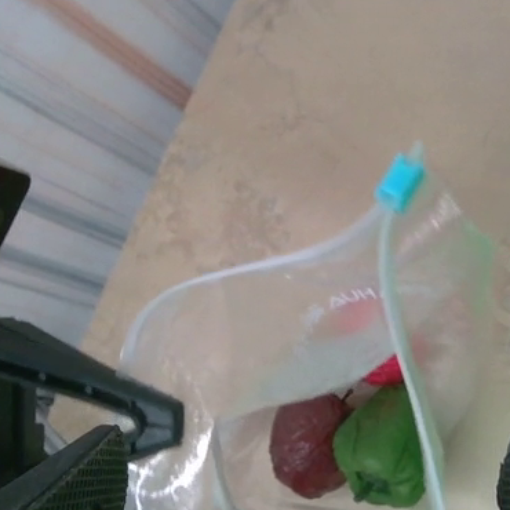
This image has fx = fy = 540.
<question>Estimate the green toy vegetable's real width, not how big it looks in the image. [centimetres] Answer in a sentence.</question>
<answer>I'd estimate 5.7 centimetres.</answer>
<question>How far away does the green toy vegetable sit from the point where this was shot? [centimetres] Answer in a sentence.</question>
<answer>It's about 35.5 centimetres away.</answer>
